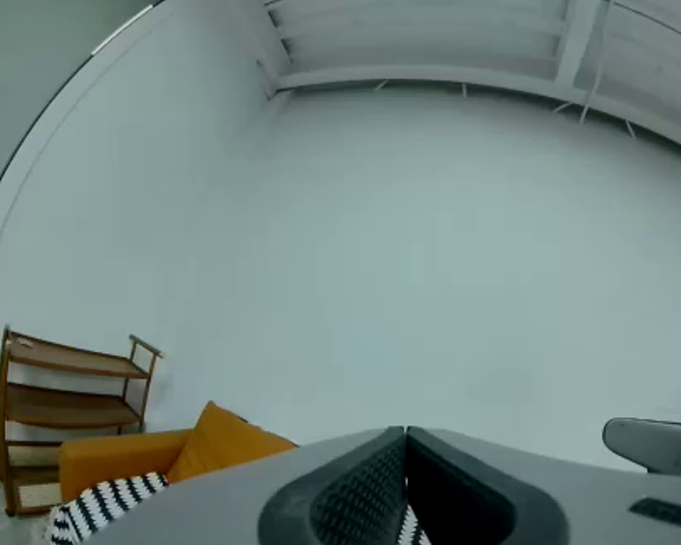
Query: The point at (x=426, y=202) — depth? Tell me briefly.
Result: The depth of the point at (x=426, y=202) is 109.9 centimetres.
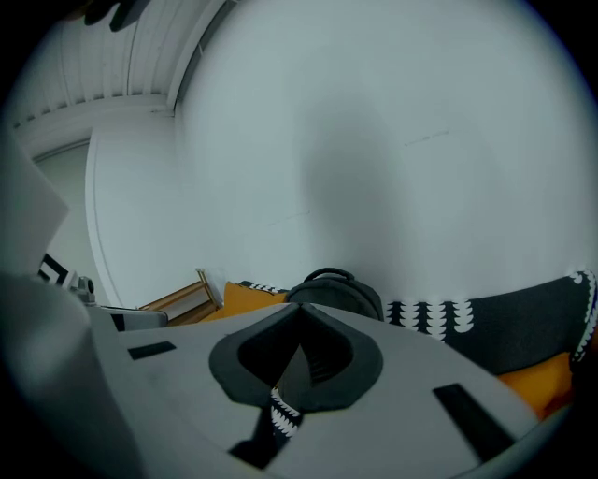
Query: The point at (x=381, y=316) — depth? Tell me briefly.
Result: The depth of the point at (x=381, y=316) is 26.4 centimetres.
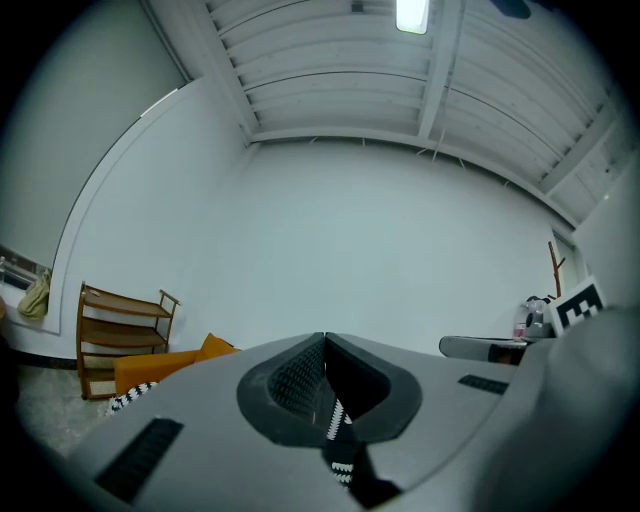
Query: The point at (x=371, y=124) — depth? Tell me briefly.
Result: The depth of the point at (x=371, y=124) is 124.2 centimetres.
